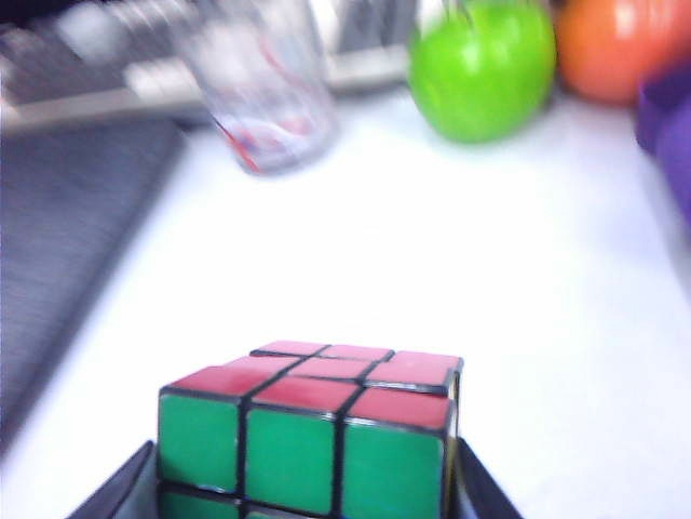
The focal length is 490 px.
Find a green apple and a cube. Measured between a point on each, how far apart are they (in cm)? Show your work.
Green apple: pixel (483, 64), depth ≈ 25.7 cm
Cube: pixel (396, 435), depth ≈ 8.5 cm
Offset across the image ≈ 14.5 cm
Depth offset = 25.7 - 8.5 = 17.2 cm
Total distance = sqrt(offset across the image^2 + depth offset^2) = sqrt(14.5^2 + 17.2^2) = 22.5 cm
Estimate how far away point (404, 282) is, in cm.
24.1
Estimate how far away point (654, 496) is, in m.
0.157
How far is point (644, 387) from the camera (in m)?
0.182
